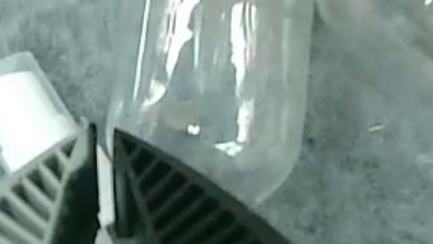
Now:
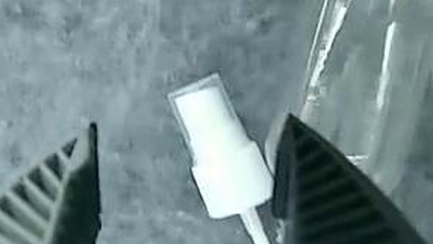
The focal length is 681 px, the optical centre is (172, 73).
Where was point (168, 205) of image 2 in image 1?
out of view
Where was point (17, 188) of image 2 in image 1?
on the gripper
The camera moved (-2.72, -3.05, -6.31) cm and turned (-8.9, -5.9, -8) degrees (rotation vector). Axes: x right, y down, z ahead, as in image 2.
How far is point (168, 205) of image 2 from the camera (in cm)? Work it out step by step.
In image 1: out of view, so can't triangulate
Estimated depth ~ 22.1 cm
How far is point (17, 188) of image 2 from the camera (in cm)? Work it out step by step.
In image 1: it moves with the camera, so can't triangulate
Estimated depth ~ 11.5 cm
